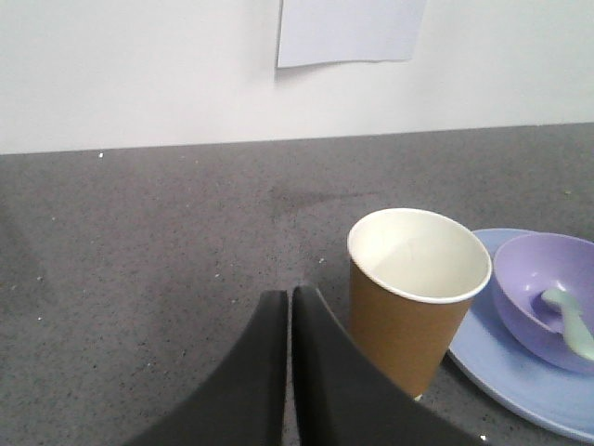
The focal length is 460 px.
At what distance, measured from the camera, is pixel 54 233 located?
486mm

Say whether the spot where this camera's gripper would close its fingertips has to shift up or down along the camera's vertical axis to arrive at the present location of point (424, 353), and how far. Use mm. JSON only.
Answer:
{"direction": "down", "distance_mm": 65}

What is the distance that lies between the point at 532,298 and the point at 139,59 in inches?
20.45

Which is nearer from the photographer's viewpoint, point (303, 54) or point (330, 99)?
point (303, 54)

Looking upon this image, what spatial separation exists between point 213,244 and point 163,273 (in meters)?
0.061

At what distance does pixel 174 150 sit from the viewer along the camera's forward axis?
0.640 m

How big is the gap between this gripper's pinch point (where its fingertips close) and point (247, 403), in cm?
5.2

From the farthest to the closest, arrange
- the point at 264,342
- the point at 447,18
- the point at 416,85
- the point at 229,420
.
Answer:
the point at 416,85 → the point at 447,18 → the point at 264,342 → the point at 229,420

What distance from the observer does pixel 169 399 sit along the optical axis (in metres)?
0.334

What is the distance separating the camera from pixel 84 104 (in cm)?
61.0

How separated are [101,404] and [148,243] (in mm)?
179

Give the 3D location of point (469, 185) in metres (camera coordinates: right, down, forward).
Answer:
(0.234, -0.025, 0.593)

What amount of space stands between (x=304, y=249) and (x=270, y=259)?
0.128 ft

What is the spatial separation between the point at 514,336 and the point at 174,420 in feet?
1.225

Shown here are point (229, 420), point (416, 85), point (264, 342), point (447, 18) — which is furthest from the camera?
point (416, 85)

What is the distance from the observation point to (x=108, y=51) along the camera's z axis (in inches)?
22.72

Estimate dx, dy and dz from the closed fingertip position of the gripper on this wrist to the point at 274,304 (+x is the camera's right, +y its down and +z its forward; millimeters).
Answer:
(-3, -8, -16)

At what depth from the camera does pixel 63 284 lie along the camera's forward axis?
16.77 inches

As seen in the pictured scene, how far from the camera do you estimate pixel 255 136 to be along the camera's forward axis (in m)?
0.679

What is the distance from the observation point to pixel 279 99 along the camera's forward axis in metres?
0.654

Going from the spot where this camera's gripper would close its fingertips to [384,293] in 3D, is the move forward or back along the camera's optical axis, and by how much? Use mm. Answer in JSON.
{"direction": "forward", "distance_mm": 155}

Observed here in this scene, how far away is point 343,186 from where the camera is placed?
57.8cm

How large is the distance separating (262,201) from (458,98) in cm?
36.6

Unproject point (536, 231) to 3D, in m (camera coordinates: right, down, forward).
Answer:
(0.257, 0.028, 0.477)

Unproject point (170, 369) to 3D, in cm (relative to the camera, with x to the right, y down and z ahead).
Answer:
(-9.0, 12.6, 35.4)

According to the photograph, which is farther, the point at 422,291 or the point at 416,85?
the point at 416,85

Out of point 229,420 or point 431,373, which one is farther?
point 431,373
